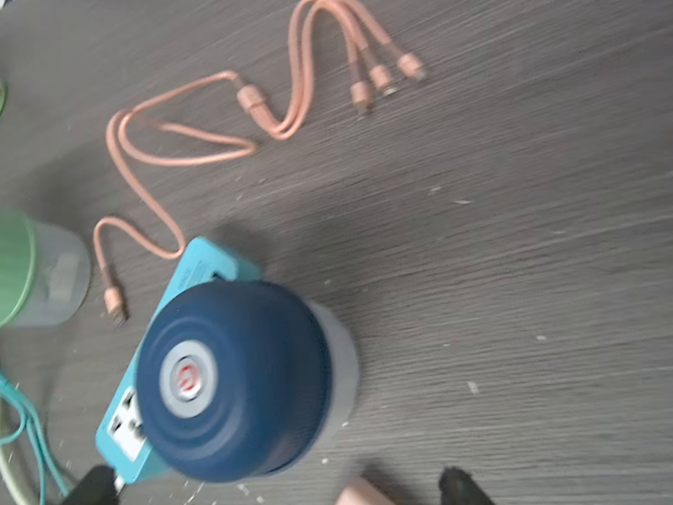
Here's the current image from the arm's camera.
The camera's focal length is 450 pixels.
Prompt: To remove the blue grinder from the shot by discarding one half, right or left, which half goes?
1) left
2) right
Response: 1)

Prompt: Which half of a mirrored copy of this photo contains the blue grinder, right or left?
1) right
2) left
Response: 1)

